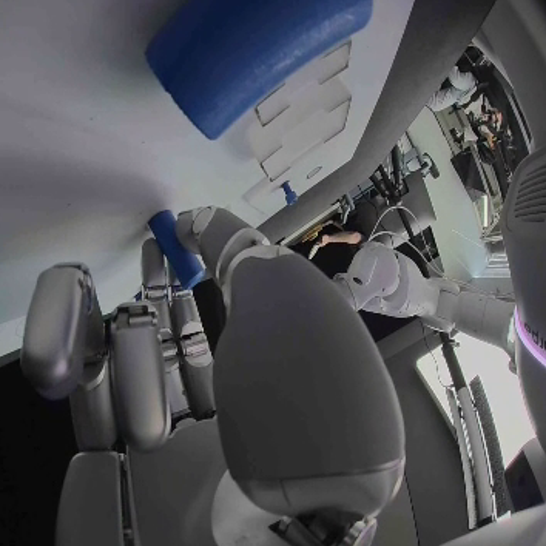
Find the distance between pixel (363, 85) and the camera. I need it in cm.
14.1
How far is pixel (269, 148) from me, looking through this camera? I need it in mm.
118
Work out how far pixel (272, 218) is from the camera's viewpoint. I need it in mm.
404
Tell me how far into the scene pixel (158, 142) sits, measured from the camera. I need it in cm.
8.0
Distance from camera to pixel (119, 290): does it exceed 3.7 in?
yes
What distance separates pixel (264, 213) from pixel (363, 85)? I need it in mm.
191
